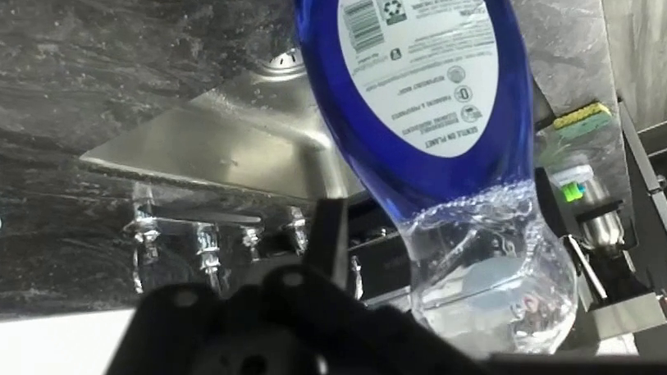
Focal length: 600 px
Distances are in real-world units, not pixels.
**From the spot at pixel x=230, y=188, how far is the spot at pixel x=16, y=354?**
28.1 cm

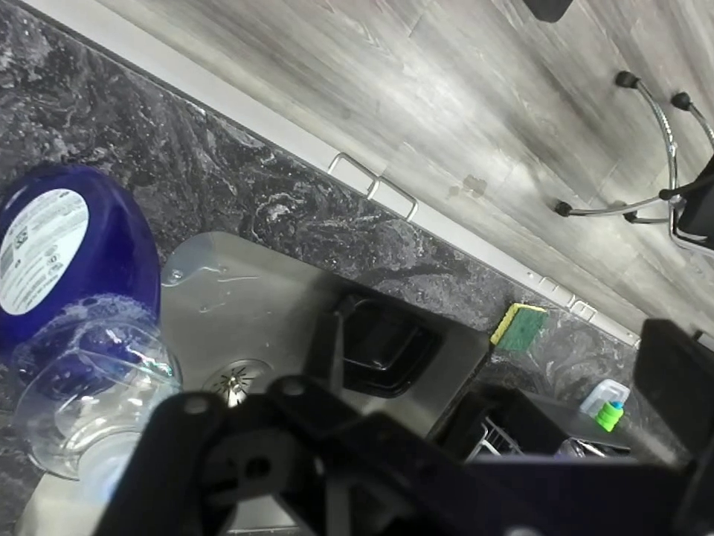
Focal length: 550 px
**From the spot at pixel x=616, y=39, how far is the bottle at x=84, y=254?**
208.5 cm

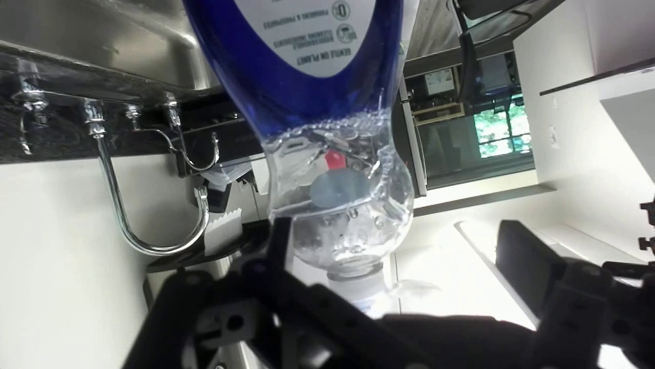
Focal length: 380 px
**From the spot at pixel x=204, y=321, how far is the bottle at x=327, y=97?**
10.9 cm

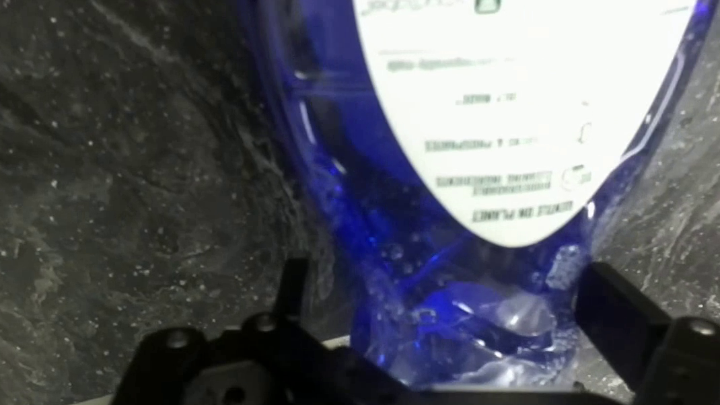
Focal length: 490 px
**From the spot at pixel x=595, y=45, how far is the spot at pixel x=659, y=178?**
11.3 cm

